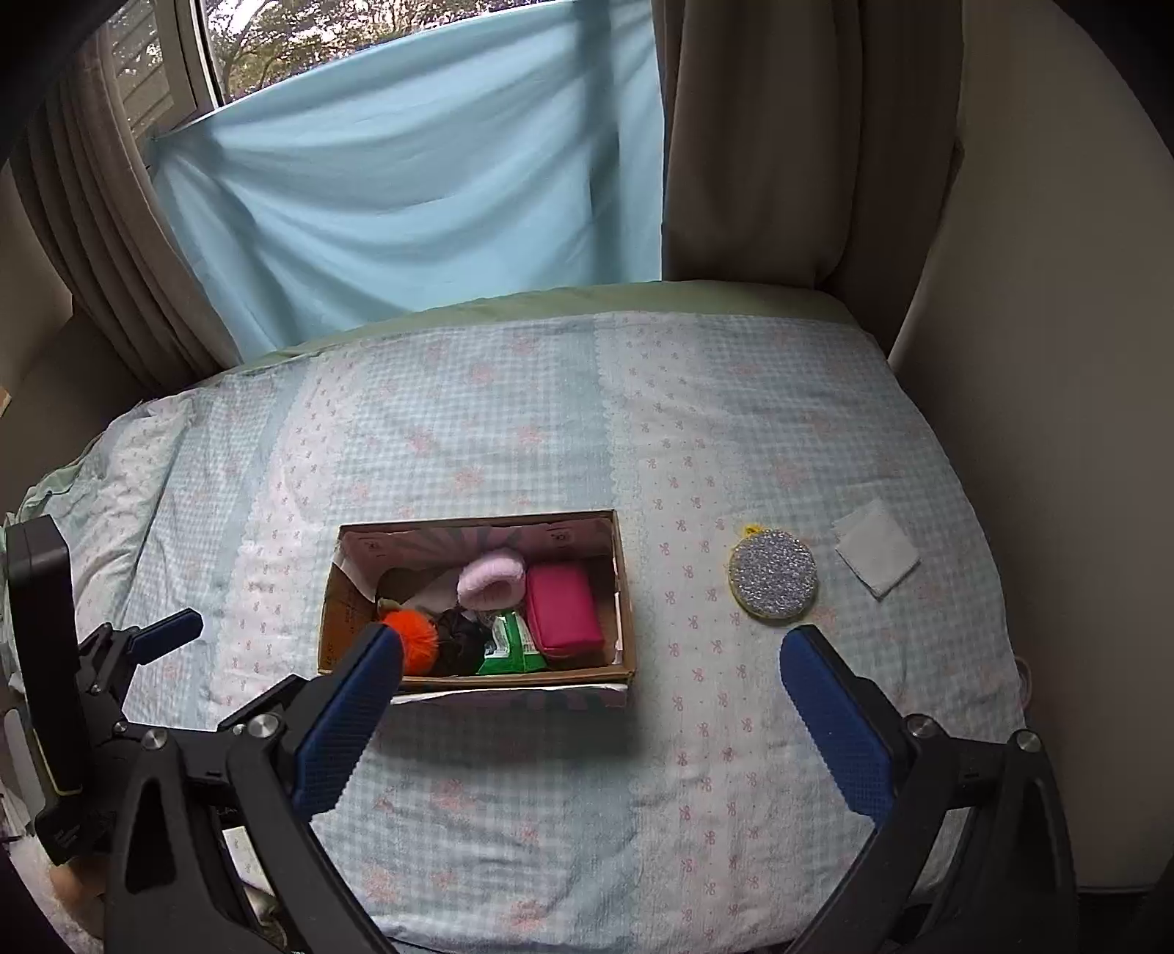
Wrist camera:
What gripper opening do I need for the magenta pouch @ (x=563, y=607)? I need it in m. ~0.073 meters
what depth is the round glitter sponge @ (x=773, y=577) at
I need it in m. ~0.475 meters
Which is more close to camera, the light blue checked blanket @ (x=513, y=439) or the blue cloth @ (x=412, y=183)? The light blue checked blanket
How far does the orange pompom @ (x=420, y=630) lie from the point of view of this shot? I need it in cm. ~43.6 centimeters
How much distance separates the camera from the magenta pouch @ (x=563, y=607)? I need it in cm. ~45.0 centimeters
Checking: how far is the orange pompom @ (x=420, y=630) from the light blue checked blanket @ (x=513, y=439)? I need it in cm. ~30.2 centimeters
